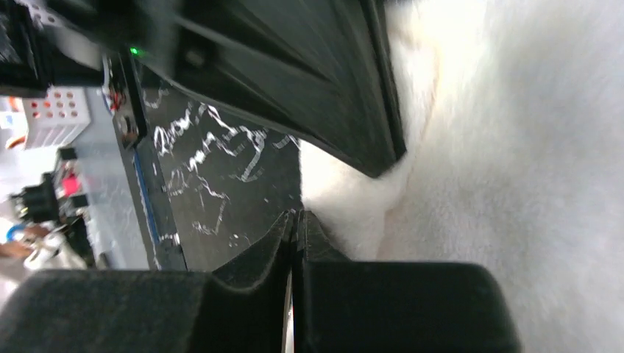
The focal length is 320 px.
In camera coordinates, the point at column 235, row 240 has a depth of 23.6 cm.
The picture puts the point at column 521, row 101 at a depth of 8.5 cm.
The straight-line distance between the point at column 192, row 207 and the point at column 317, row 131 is 20.6 cm.
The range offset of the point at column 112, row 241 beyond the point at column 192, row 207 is 29.1 cm.
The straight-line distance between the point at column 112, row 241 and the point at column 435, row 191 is 62.5 cm.
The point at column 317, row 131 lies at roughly 11.0 cm from the camera.
